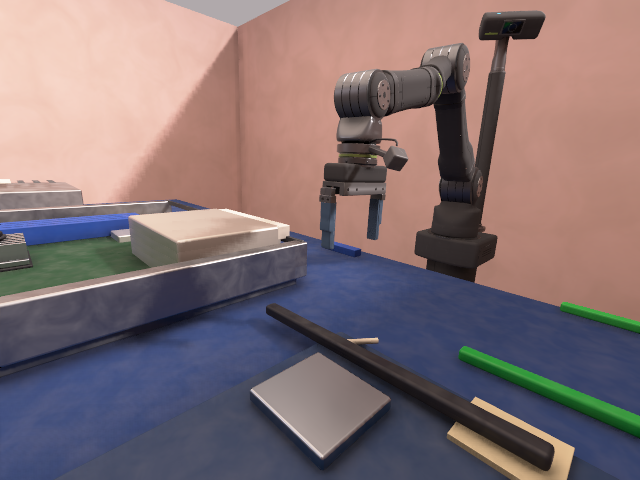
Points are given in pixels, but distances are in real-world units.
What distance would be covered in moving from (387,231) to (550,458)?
90.29 inches

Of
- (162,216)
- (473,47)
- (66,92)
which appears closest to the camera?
(162,216)

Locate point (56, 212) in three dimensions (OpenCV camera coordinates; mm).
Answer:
(-1049, -109, 1252)

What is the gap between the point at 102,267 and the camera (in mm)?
850

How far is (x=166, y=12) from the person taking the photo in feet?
10.190

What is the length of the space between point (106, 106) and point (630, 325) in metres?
3.756

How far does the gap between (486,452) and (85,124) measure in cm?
362.3

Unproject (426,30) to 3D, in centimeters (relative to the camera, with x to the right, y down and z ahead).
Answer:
(71.7, -141.1, 211.9)

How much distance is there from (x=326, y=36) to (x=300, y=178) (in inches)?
49.90

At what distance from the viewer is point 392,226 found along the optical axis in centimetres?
253.3

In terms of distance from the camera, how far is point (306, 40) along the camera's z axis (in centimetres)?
290.1

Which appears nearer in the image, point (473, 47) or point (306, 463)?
point (306, 463)

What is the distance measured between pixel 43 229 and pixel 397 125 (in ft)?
7.121

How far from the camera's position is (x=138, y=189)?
10.634ft

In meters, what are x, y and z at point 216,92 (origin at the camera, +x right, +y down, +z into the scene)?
(-1.186, -1.690, 3.604)

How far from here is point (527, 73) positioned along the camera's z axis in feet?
5.775

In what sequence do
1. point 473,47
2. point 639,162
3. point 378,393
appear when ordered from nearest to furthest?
1. point 378,393
2. point 639,162
3. point 473,47

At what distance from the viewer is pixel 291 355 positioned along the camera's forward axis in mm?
567

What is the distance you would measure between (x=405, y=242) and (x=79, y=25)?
3296mm

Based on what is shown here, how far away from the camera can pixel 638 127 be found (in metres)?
1.487

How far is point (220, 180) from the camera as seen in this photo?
3849 millimetres

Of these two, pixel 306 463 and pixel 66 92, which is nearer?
pixel 306 463

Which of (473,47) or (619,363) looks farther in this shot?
(473,47)
